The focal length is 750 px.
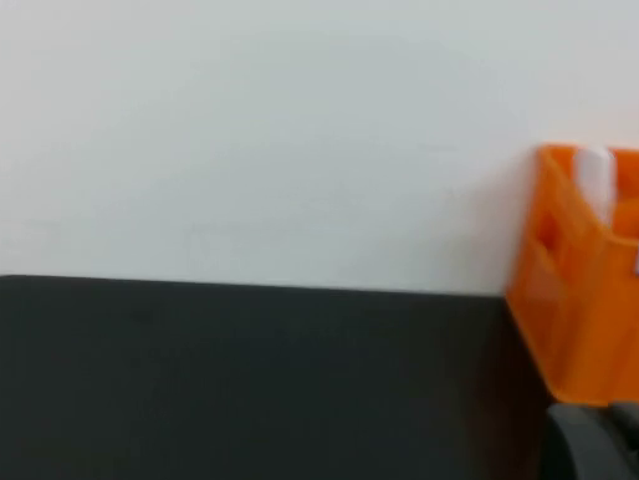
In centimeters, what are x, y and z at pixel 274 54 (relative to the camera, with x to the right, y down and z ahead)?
(-2.9, -12.0, 49.0)

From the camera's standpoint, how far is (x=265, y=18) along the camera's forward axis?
0.48 meters

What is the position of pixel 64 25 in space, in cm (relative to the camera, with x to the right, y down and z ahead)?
(-15.8, -13.2, 46.9)

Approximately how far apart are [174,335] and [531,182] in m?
0.28

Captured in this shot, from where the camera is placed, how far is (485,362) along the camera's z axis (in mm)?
526

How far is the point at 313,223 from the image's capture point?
1.826ft

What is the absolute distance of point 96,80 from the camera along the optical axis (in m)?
0.49

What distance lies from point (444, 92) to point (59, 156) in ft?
0.87

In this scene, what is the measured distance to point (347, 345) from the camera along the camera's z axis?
1.719 ft

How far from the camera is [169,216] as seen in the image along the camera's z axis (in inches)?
21.36

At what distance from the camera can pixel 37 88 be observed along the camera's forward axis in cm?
48.7

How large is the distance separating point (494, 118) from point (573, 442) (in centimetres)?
45.6

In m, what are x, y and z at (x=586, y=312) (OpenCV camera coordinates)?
(0.168, 0.046, 0.477)

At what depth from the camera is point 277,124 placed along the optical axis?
0.52 metres

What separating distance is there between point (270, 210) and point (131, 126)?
4.49 inches

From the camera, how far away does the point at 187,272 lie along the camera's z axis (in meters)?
0.57

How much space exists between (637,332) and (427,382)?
0.14 metres

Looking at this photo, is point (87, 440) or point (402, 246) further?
point (402, 246)

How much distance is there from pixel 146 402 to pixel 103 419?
27 mm
